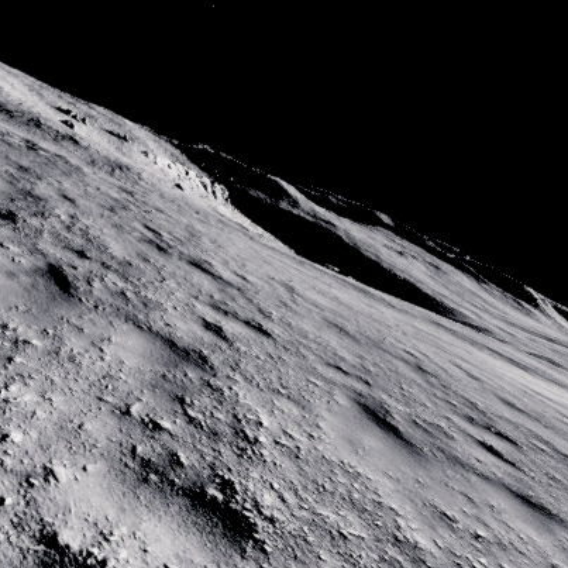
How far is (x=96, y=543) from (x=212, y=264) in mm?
7907

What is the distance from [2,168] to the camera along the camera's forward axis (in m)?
9.40

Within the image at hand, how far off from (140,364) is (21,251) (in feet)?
8.57

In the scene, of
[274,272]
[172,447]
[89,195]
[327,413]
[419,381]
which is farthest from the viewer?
[274,272]

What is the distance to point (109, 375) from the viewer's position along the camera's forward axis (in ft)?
11.9

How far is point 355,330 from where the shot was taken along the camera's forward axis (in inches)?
393

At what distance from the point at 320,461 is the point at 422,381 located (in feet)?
15.8

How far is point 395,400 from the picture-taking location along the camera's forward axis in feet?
20.9

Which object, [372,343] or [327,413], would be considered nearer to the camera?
[327,413]

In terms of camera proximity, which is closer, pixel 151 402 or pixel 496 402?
pixel 151 402

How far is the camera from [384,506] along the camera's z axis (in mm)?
3631

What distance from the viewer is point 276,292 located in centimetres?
1015

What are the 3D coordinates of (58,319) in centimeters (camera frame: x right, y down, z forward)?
(-215, 34, 416)

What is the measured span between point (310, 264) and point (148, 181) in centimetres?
2730

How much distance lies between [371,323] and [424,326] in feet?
113

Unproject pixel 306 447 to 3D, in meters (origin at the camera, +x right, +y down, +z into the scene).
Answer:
(0.19, 1.47, 3.99)

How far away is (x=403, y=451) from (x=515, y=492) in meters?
1.45

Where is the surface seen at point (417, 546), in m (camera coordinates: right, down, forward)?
(0.98, 1.95, 3.32)

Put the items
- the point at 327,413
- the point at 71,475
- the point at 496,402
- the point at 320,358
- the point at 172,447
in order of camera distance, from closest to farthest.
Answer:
the point at 71,475
the point at 172,447
the point at 327,413
the point at 320,358
the point at 496,402

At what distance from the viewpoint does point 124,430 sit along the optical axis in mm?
3051

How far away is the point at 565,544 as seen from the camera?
444 centimetres

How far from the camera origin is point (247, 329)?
6.52 metres

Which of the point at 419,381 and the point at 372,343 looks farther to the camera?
the point at 372,343
